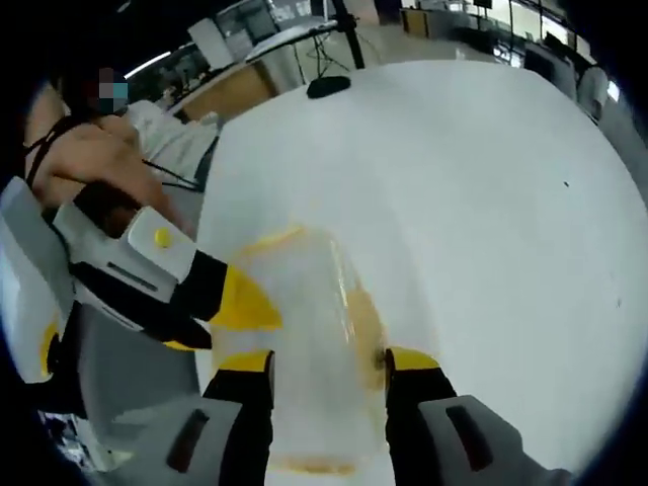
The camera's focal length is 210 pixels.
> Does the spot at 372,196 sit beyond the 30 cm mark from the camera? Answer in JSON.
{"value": false}
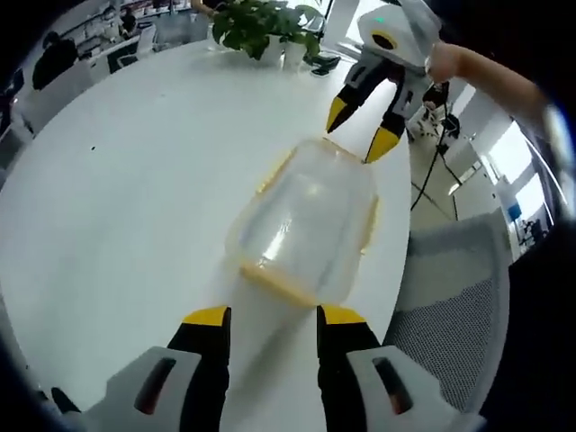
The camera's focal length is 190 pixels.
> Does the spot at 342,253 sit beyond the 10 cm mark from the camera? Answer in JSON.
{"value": true}
